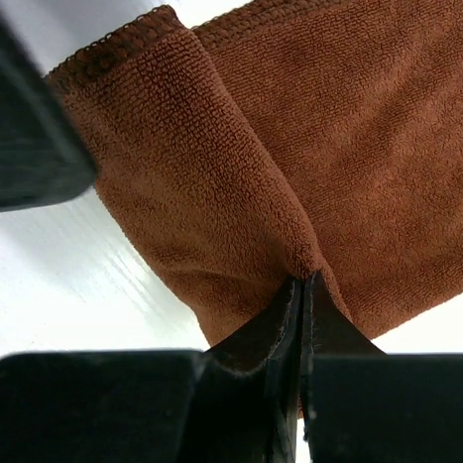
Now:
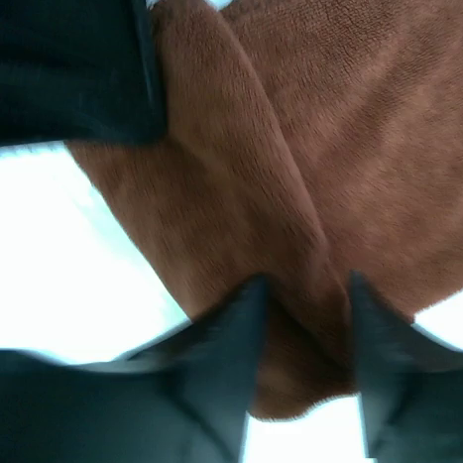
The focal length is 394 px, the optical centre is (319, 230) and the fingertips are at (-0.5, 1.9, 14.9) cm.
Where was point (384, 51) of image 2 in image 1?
[397, 66]
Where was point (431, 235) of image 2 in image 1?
[432, 240]
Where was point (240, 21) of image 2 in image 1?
[258, 31]
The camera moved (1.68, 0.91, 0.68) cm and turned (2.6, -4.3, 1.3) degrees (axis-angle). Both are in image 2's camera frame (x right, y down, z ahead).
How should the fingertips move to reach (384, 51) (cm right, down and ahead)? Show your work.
In image 1: (397, 66)
Lens distortion: small
Without the rotation = (397, 66) rotated by (-2.6, 4.3, -1.3) degrees = (423, 82)
Disparity in x = 423 - 384 = 39 px
Pixels from centre = 423 - 319 = 104 px
Depth = (focal length × move right - pixels from centre × move ahead) / disparity = (394 × 1.68 - 104 × 0.68) / 39 = (661.92 - 70.72) / 39 = 591.2 / 39 = 15.2 cm
Right of the camera = (x - centre x) × depth / focal length = (384 - 319) × 15.2 / 394 = 2.5 cm
Down from the camera = (y - centre y) × depth / focal length = (51 - 230) × 15.2 / 394 = -6.9 cm
Offset = (right, down, depth) - fingertips = (2.5, -6.9, 15.2) - (-0.5, 1.9, 14.9) = (3.0, -8.8, 0.3) cm
Between the fingers? no
